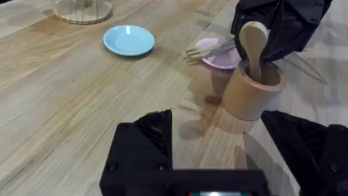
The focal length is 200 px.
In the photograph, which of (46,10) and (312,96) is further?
(46,10)

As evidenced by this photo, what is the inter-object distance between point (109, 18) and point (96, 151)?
0.26 m

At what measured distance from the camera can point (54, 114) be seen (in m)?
0.22

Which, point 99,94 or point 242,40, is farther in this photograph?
point 99,94

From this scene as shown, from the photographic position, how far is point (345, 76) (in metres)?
0.36

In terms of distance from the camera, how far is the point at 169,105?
0.25 m

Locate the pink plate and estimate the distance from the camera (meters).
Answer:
(219, 56), 0.328 meters

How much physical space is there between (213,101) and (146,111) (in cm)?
9.2

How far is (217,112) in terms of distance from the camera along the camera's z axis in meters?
0.26

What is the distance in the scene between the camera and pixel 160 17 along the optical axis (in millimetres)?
395

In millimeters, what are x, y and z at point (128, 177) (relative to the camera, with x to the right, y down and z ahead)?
(-24, 42, 107)

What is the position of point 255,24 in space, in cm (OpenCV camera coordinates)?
(8.0, -7.3, 19.0)

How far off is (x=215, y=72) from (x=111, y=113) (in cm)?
16.9

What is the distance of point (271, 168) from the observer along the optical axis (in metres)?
0.22

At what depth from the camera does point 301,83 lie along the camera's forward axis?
0.32m

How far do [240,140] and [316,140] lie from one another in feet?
0.28

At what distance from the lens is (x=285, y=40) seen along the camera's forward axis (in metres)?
0.21

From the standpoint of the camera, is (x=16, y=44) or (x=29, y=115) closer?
(x=29, y=115)

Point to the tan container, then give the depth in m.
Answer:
(252, 91), 0.220 m

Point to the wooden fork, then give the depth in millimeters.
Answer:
(207,50), 313 millimeters

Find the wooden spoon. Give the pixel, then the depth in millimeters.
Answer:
(254, 46), 204 millimeters
